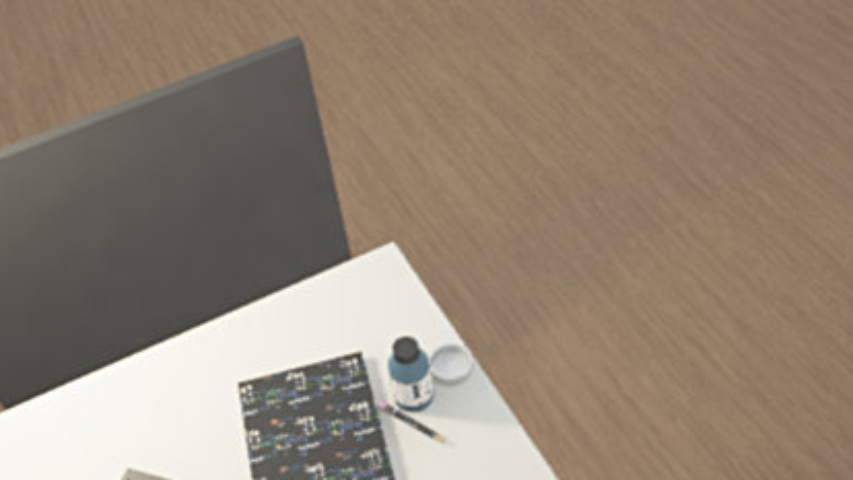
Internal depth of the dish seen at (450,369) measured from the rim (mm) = 14
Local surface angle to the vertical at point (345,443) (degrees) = 90
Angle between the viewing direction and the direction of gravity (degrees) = 43
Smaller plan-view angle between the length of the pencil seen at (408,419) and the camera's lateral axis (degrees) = 36
